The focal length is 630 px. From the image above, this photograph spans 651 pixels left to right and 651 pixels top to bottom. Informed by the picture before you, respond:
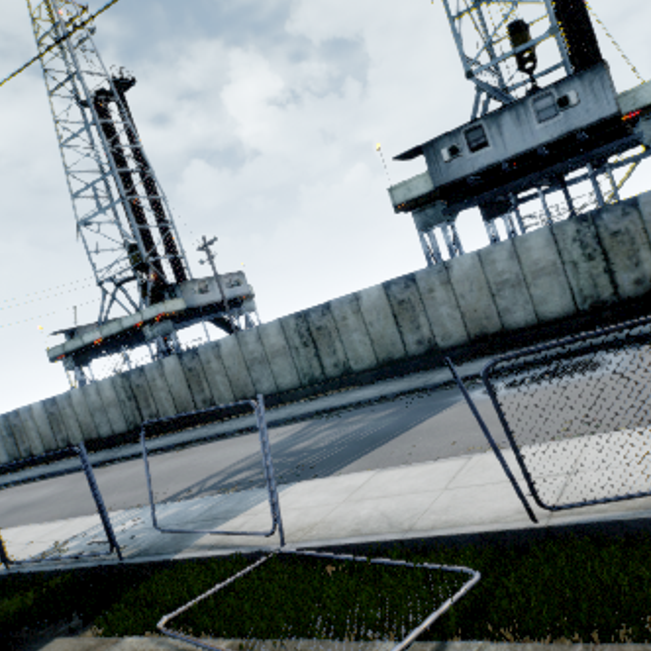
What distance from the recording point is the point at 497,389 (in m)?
15.9

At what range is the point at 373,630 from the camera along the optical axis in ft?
20.1

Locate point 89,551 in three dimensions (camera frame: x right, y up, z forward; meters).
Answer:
(-4.69, -4.53, 12.58)

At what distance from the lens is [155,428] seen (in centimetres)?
3016

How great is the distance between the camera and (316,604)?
6802mm

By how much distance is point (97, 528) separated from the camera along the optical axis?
1448cm

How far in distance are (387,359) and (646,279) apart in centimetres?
901

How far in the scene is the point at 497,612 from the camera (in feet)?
18.5

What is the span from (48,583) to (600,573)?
9585 millimetres

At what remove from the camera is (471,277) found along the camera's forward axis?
2075cm

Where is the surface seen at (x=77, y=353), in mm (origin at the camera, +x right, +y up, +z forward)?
(-18329, -2188, 46873)

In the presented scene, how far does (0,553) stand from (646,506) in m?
12.5

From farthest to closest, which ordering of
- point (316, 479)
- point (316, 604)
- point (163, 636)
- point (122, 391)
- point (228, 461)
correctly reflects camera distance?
1. point (122, 391)
2. point (228, 461)
3. point (316, 479)
4. point (163, 636)
5. point (316, 604)

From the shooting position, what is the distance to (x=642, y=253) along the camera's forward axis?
1799cm

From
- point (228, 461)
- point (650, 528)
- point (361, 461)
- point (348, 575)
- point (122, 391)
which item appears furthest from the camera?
point (122, 391)

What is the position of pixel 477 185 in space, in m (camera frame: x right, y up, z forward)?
(6.18, 5.65, 25.38)

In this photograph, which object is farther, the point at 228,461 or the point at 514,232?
the point at 514,232

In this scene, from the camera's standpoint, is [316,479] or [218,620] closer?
[218,620]

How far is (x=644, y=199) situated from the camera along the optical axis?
17700 millimetres

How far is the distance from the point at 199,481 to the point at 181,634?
10.1 m

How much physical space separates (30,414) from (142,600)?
3009 centimetres

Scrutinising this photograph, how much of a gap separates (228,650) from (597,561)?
3.70m

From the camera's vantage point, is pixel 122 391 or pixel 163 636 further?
pixel 122 391
